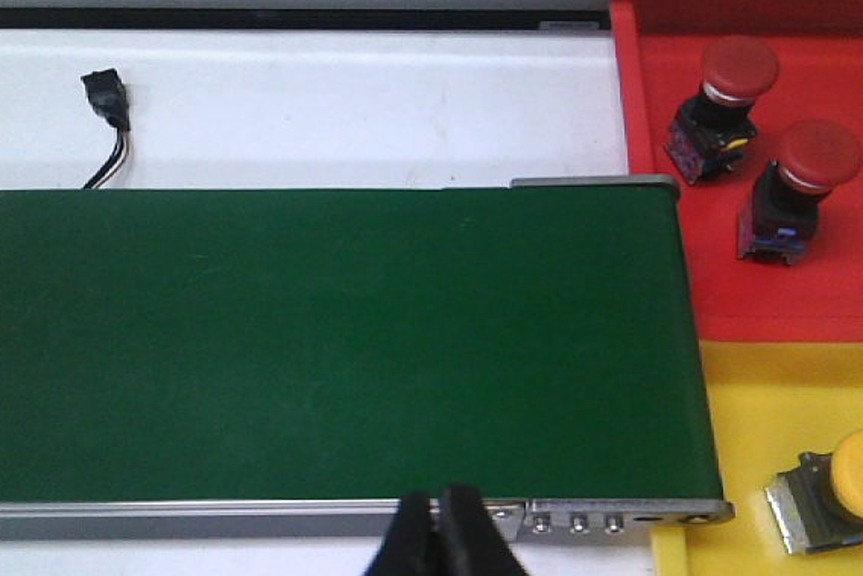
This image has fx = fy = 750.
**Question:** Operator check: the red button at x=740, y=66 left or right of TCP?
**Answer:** I'd say right.

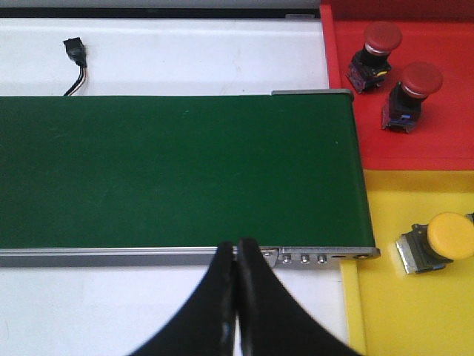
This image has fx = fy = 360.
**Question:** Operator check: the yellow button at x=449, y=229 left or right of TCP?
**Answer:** I'd say right.

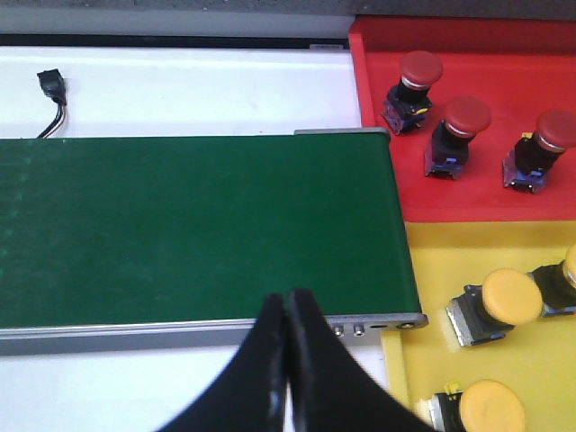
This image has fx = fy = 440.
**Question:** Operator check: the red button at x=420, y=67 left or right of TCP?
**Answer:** I'd say right.

